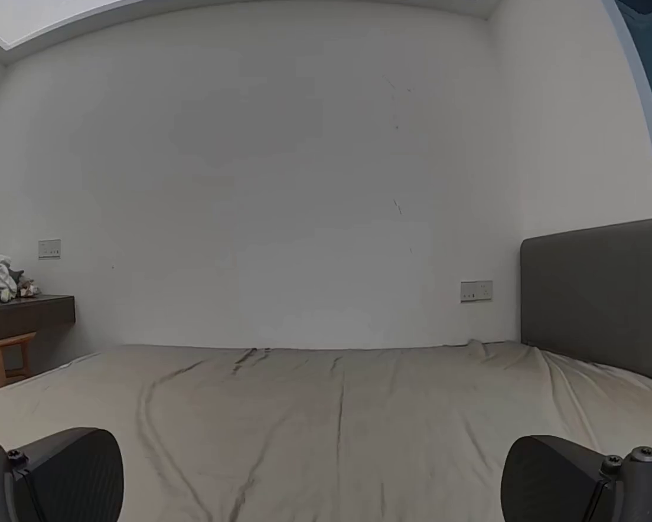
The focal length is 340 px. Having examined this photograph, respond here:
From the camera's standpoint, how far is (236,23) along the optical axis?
1483 mm

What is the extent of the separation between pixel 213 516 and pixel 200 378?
0.685 metres

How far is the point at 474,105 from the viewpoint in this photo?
153.9cm

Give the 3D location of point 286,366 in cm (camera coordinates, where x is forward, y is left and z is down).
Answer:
(119.7, 14.6, 39.0)

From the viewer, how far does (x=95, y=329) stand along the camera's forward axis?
1399 mm

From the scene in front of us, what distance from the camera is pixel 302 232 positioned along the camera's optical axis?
1473 millimetres

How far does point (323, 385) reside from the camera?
100.5cm

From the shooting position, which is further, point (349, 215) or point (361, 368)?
point (349, 215)

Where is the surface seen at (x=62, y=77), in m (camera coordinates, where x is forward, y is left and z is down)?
(1.410, 1.573, -1.125)

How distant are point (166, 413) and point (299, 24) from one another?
183.6cm

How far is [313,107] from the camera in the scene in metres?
1.492

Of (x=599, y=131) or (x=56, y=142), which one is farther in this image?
(x=56, y=142)

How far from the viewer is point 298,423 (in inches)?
28.71

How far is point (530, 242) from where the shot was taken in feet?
4.619

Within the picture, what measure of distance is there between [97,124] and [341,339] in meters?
1.674

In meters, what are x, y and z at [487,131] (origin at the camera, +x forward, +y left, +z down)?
(1.538, -0.837, -0.669)

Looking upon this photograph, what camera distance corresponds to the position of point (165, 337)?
1422mm

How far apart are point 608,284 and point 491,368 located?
0.525 metres

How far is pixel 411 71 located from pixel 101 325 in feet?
6.650

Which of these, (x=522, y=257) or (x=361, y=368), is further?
(x=522, y=257)

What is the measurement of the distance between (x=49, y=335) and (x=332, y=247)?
5.191ft
